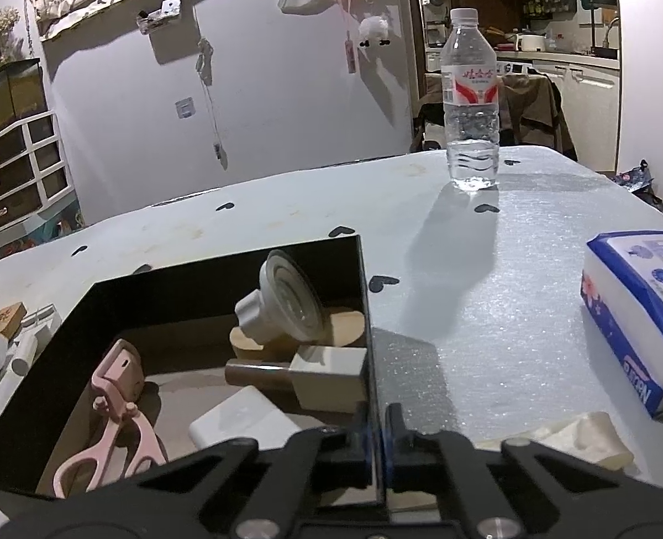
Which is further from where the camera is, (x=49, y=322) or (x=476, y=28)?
(x=476, y=28)

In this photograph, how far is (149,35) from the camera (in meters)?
0.997

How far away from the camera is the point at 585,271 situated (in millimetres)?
239

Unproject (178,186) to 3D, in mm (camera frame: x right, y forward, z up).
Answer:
(-489, 1229, 270)

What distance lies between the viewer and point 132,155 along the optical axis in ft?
3.854

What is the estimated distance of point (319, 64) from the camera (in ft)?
3.543

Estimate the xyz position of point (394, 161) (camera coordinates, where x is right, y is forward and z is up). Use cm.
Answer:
(9.3, 61.4, 16.7)

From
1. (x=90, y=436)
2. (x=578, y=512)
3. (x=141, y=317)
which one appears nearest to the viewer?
(x=578, y=512)

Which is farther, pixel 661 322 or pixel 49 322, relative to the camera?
pixel 49 322

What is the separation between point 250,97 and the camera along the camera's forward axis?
44.09 inches

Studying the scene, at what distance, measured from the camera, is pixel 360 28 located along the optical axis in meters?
1.008

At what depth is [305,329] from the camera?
8.54 inches

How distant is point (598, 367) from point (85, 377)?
32.7 cm

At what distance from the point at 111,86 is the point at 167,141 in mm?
275

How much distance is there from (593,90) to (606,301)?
2.012m

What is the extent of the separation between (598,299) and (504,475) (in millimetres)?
205

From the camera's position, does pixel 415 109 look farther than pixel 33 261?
Yes

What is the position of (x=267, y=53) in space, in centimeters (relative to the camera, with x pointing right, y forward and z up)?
(-19.7, 106.0, 62.0)

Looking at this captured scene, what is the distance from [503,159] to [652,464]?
1.679 feet

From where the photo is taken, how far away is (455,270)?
0.320 meters

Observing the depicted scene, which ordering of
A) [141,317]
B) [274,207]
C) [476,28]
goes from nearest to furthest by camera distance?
1. [141,317]
2. [476,28]
3. [274,207]

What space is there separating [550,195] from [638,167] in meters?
1.446

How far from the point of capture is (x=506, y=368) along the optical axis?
21.8cm
